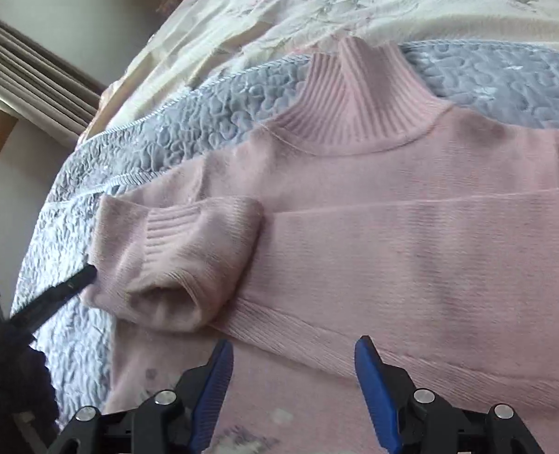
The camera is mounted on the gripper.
camera depth of the sweater at <432, 241> = 16.1 centimeters
camera depth of the bedspread at <181, 138> = 34.8 centimeters
real distance pixel <343, 128> to pixel <449, 186> = 11.0 centimeters
pixel <215, 402> camera distance = 8.3 centimeters
closer one (pixel <449, 186>, pixel <371, 163>) = pixel <449, 186>
